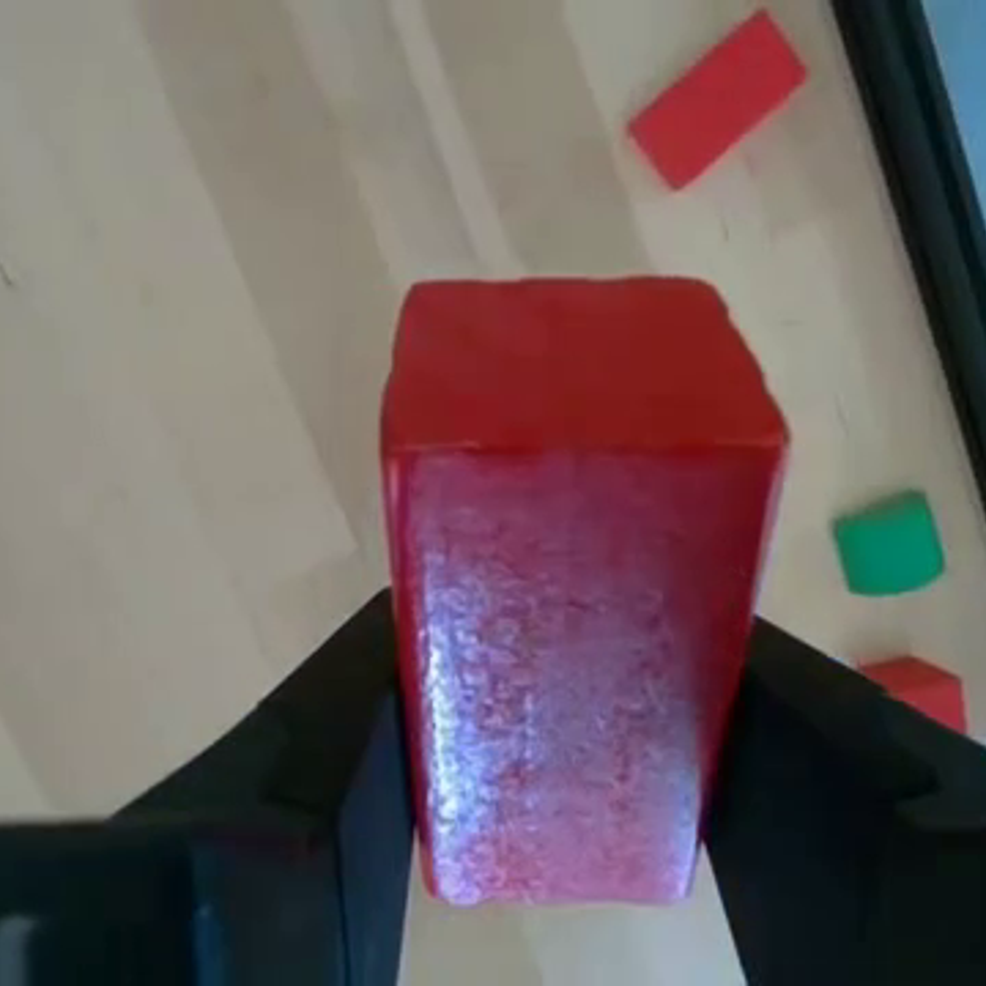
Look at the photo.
Do you know how wide the red block located at (579,573) is?
Answer:
Approx. 30 millimeters
camera to the green block located at (888,543) distance pls
Answer:
Approx. 342 millimeters
I need the length of the red block located at (579,573).
Answer:
Approx. 66 millimeters
